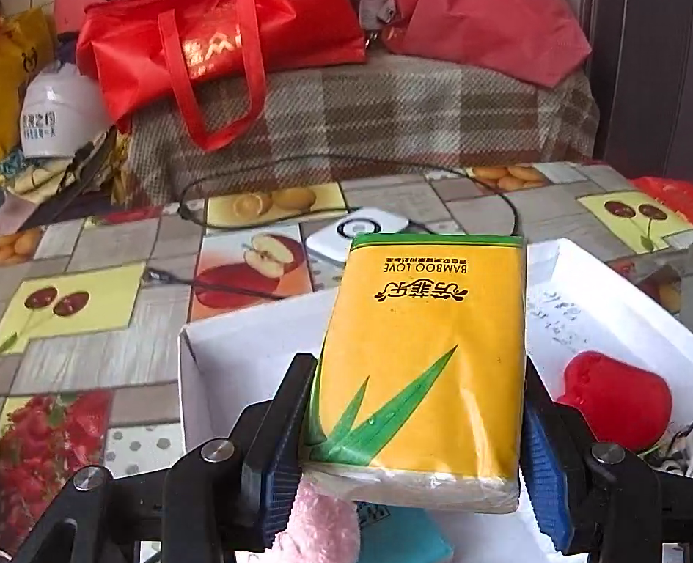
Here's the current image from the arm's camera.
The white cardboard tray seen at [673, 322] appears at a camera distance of 24.9 centimetres.
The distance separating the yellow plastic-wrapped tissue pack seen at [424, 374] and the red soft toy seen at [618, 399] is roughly 15.1 centimetres.
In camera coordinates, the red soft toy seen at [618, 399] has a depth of 18.7 centimetres.
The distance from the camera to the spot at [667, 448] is 17.5 centimetres.
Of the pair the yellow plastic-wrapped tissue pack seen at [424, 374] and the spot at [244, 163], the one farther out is the spot at [244, 163].
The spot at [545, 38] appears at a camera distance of 52.5 centimetres.
